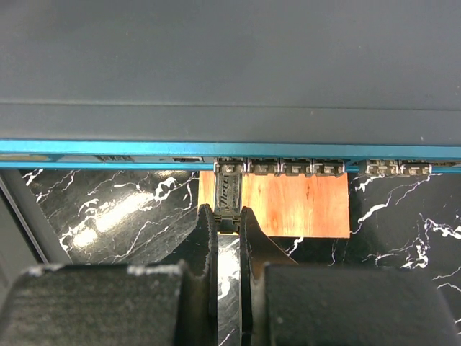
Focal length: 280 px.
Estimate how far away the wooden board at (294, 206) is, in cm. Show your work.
Real span ≈ 14.7 cm
Opposite edges: (248, 206), (348, 206)
Span in pixels = 348 − 248 = 100 px
Depth = focal length × real span ÷ span in pixels = 280 × 14.7 ÷ 100 = 41.2 cm
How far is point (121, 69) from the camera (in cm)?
11.9
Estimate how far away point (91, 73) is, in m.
0.118
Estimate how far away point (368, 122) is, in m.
0.116
